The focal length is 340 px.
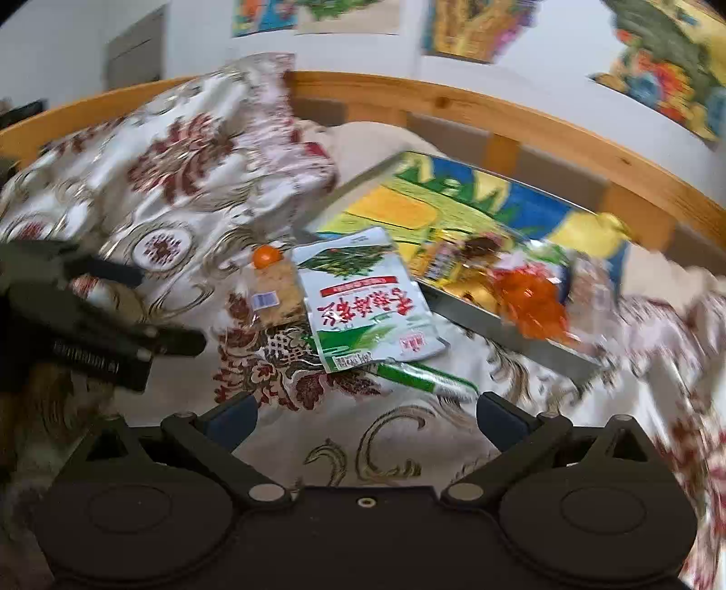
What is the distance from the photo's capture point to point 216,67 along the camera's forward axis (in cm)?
71.3

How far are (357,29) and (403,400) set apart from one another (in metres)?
0.66

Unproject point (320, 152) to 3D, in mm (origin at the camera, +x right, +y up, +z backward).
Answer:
(-68, 231, -448)

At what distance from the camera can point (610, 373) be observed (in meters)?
0.25

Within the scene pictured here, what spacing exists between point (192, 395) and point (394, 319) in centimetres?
16.8

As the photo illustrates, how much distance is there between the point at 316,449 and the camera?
202mm

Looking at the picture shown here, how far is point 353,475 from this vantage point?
187 mm

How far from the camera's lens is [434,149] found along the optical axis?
1.595 ft

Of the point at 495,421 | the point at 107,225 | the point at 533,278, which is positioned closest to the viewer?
the point at 495,421

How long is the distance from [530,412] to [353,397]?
131 mm

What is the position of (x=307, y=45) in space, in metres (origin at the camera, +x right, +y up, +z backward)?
(-0.130, 0.577, -0.556)

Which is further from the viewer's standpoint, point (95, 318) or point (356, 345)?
point (356, 345)

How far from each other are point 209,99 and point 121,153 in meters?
0.17

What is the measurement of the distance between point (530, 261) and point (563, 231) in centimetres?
14.4

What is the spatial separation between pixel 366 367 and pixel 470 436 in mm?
93

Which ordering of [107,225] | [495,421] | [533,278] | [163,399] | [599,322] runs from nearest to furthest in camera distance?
[495,421] < [163,399] < [599,322] < [533,278] < [107,225]

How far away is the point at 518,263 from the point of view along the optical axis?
0.30 meters

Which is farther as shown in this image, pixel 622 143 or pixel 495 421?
pixel 622 143

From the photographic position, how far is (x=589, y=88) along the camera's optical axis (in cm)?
34.7

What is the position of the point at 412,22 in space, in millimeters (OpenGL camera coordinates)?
(79, 515, -433)

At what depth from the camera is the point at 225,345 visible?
0.26 meters

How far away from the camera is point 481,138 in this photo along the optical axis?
0.45m
